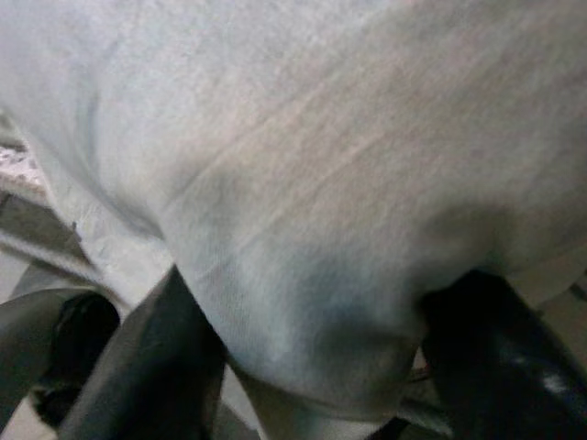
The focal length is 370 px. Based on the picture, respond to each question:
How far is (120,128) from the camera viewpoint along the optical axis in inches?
2.70

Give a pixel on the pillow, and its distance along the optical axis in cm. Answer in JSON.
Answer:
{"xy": [303, 183], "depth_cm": 5.6}

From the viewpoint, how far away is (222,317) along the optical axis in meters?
0.065

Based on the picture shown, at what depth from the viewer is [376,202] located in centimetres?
5.5

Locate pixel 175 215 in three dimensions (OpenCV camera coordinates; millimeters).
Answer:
(-20, 0, 63)

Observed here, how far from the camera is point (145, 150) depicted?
2.54 inches

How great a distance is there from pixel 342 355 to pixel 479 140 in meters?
0.043

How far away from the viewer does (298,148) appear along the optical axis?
56mm

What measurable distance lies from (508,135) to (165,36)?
0.184ft

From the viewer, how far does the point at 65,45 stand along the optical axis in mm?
74

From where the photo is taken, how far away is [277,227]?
0.189ft

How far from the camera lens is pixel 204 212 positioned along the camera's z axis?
6.1 cm

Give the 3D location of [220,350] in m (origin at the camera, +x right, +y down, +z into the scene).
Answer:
(-0.014, 0.025, 0.070)

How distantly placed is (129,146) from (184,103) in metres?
0.015

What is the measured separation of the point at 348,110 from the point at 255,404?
60 mm
